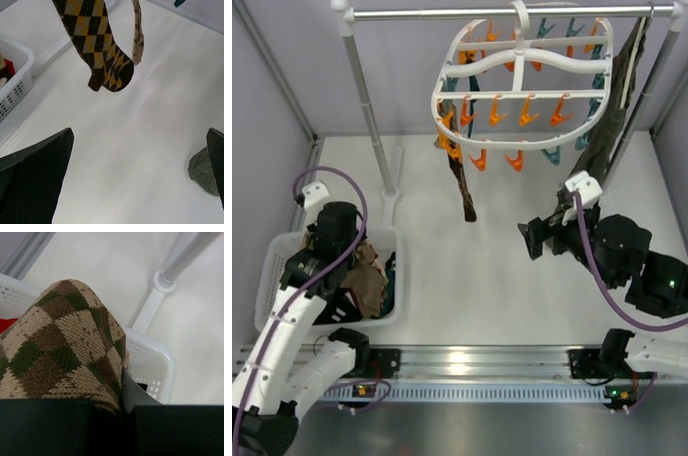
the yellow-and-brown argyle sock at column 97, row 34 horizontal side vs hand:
Left.
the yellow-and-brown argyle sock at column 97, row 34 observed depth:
29.8 cm.
